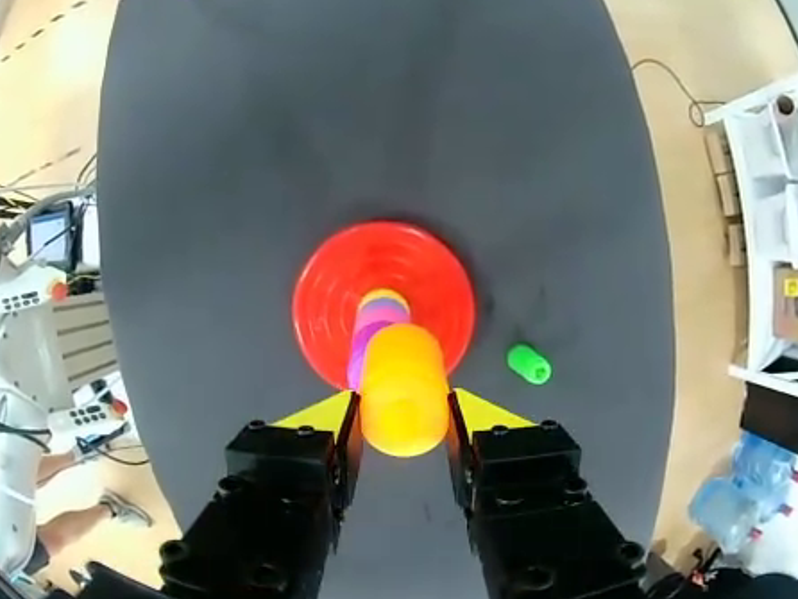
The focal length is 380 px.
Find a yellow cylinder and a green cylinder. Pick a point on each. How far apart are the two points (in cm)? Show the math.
Yellow cylinder: pixel (405, 413), depth ≈ 10.2 cm
Green cylinder: pixel (528, 363), depth ≈ 33.6 cm
Gap across the image ≈ 12.1 cm
Depth gap = 33.6 - 10.2 = 23.4 cm
Total distance = √(gap across the image² + depth gap²) = √(12.1² + 23.4²) = 26.3 cm
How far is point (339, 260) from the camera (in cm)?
33.6
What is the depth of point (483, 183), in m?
0.366
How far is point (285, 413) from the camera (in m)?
0.353
